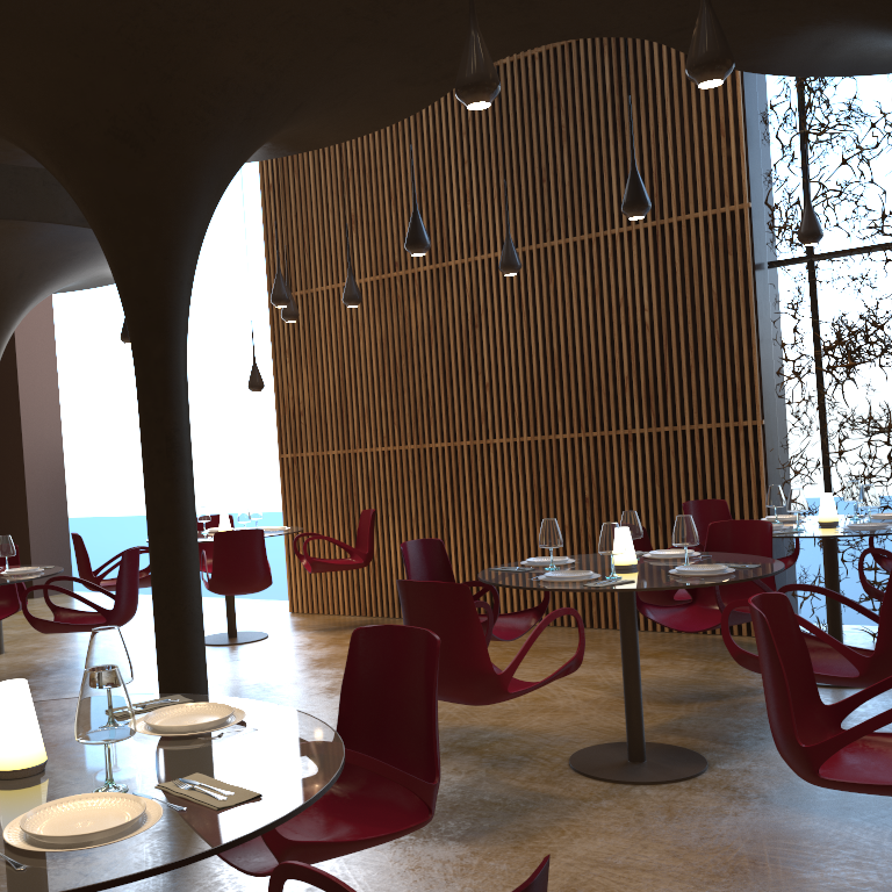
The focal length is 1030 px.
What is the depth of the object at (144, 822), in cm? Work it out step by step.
Opposite edges: (3, 839), (162, 813)
Real size: about 34.2 cm
Size in pixels = sqrt((162 - 3)^2 + (839 - 813)^2) = 161 px
Depth = focal length * real size / size in pixels = 1030 * 34.2 / 161 = 218.8 cm
